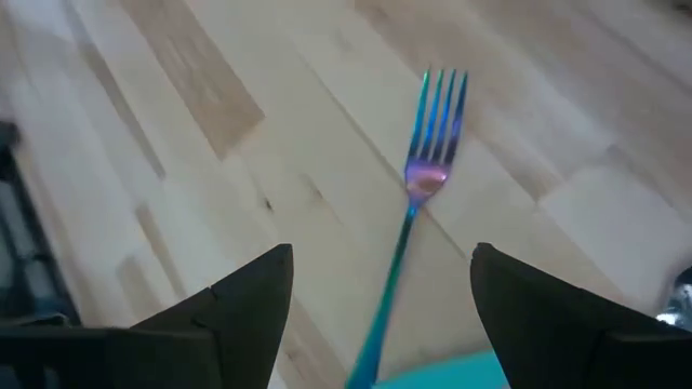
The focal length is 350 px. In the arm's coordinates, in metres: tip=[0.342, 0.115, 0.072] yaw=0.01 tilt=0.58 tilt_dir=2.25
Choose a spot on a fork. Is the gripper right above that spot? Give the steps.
Fork: at (429, 162)
Going straight down, the gripper lands at: (428, 244)
Error right in the picture ~ 0.001 m
Error up in the picture ~ 0.044 m
Picture right, in the arm's axes = (cos(yaw), sin(yaw)) = (cos(0.01), sin(0.01)) = (1.000, 0.010)
Picture up, in the arm's axes = (-sin(yaw), cos(yaw)) = (-0.010, 1.000)
Move = error right * picture right + error up * picture up = 0.001 * (1.000, 0.010) + 0.044 * (-0.010, 1.000) = (0.001, 0.044) m
Target = tip + move = (0.342, 0.115) + (0.001, 0.044) = (0.343, 0.159) m
Distance to move = sqrt(0.001**2 + 0.044**2) = 0.044 m
Lined up (within 0.02 m)? 0.044 >= 0.02, so no
